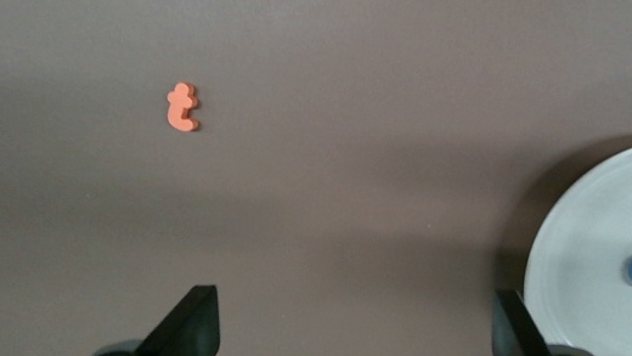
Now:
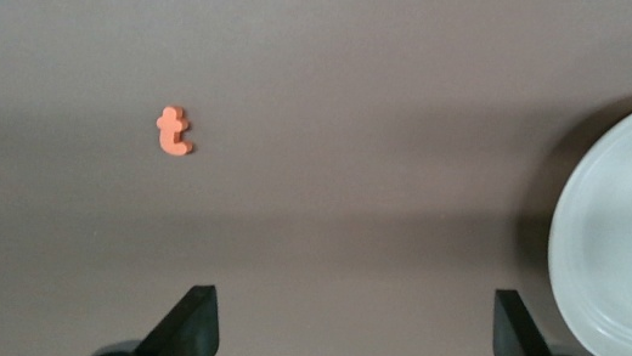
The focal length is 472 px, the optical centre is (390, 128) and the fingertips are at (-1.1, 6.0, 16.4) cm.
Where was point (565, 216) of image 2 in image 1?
[545, 243]
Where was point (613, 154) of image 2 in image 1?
[598, 189]
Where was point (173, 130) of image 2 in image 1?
[182, 105]
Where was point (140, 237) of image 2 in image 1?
[134, 207]
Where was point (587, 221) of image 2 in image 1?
[565, 250]
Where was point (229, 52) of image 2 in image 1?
[248, 39]
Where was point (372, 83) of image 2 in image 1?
[381, 90]
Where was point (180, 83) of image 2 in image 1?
[196, 61]
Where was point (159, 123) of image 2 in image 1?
[170, 97]
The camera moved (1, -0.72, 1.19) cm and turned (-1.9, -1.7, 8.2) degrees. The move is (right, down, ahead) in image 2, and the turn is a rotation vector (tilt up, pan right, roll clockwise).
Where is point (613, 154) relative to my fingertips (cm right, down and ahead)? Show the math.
Match in image 1: (598, 189)
Lens distortion: small
Without the rotation = (598, 189) rotated by (1.9, 1.7, -8.2) degrees = (620, 142)
Parallax in y = 142 − 154 = -12 px
Pixels from centre = 142 − 128 = 14 px
Depth = (focal length × move down − pixels from centre × move ahead) / parallax = (472 × (-0.72) − 14 × 1.19) / (-12) = (-339.84 − 16.66) / (-12) = -356.5 / (-12) = 29.7 cm
Right of the camera = (x − centre x) × depth / focal length = (613 − 390) × 29.7 / 472 = 14.0 cm
Down from the camera = (y − centre y) × depth / focal length = (154 − 128) × 29.7 / 472 = 1.6 cm
From the fingertips = (right, down, depth) − fingertips = (14.0, 1.6, 29.7) − (-1.1, 6.0, 16.4) = (15.1, -4.4, 13.3) cm
Would closing now pinch that exact spot? no
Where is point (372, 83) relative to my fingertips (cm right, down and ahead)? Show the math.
Match in image 1: (381, 90)
Lens distortion: small
Without the rotation = (381, 90) rotated by (1.9, 1.7, -8.2) degrees = (388, 75)
Parallax in x = 388 − 372 = 16 px
Pixels from centre = 388 − 390 = -2 px
Depth = (focal length × move right − pixels from centre × move ahead) / parallax = (472 × 1 − (-2) × 1.19) / 16 = (472 − (-2.38)) / 16 = 474.38 / 16 = 29.6 cm
Right of the camera = (x − centre x) × depth / focal length = (372 − 390) × 29.6 / 472 = -1.1 cm
Down from the camera = (y − centre y) × depth / focal length = (83 − 128) × 29.6 / 472 = -2.8 cm
From the fingertips = (right, down, depth) − fingertips = (-1.1, -2.8, 29.6) − (-1.1, 6.0, 16.4) = (0.0, -8.8, 13.2) cm
Would closing now pinch that exact spot? no
